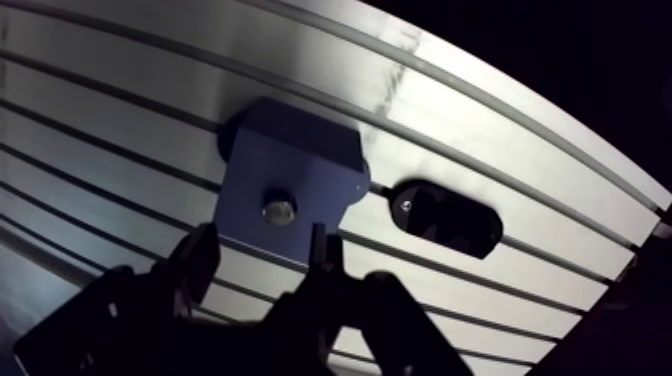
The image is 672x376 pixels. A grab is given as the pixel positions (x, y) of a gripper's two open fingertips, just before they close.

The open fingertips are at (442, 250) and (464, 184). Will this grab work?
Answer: Yes

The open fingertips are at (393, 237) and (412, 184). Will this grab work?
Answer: No

